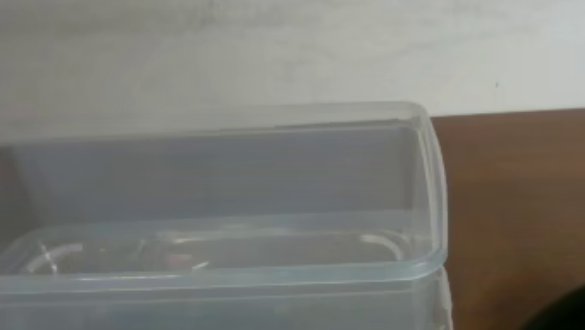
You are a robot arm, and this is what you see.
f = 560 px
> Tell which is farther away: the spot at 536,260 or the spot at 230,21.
the spot at 230,21
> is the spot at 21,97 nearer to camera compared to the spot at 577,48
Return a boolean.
false
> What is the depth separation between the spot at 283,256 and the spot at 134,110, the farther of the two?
24.2 centimeters
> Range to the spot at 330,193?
43.1 centimeters
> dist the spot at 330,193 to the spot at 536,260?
16.2 centimeters
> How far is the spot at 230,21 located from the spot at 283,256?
28.7 centimeters
